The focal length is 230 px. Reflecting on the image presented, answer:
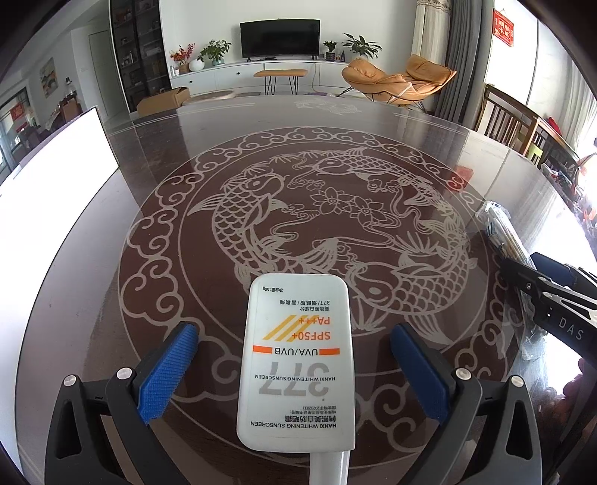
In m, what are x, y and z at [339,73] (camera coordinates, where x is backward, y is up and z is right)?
(-1.853, 2.004, 0.503)

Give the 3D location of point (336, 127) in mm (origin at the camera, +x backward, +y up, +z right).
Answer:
(-259, 169, 56)

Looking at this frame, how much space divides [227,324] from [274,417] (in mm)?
56

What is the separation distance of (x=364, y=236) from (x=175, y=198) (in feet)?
0.51

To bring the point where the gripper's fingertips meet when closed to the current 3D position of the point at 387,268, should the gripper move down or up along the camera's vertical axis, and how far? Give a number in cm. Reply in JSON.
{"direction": "up", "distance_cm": 2.9}

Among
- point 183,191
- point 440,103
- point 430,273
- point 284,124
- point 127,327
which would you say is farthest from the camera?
point 440,103

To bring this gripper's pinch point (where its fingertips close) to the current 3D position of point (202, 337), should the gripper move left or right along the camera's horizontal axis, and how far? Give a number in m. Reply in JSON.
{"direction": "left", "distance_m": 0.046}

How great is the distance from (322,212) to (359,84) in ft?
5.83

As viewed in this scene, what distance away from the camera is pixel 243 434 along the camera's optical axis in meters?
0.07

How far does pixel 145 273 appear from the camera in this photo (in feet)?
0.42

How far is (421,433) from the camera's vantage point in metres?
0.08

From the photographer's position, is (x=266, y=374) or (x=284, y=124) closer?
(x=266, y=374)

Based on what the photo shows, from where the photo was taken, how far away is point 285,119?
27.3 cm

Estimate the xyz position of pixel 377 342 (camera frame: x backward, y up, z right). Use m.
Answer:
(-0.106, -0.042, 0.043)

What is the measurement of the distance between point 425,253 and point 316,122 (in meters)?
0.23

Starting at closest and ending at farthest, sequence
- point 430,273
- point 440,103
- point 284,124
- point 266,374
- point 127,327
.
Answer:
point 266,374
point 127,327
point 430,273
point 284,124
point 440,103

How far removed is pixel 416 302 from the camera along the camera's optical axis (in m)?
0.12

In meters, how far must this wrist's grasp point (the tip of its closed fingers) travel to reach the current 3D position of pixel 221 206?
0.10

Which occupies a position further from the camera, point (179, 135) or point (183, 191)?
point (179, 135)

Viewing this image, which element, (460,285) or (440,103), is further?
(440,103)

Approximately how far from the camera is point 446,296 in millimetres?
121

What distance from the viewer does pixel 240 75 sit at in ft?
6.26

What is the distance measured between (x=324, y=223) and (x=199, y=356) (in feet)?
0.37

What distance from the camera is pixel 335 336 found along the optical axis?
0.283ft

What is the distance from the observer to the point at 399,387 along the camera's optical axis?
3.61 inches

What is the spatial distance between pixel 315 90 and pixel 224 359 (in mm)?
2715

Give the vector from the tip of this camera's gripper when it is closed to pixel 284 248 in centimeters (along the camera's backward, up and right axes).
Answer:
(-1.0, 4.1, -0.5)
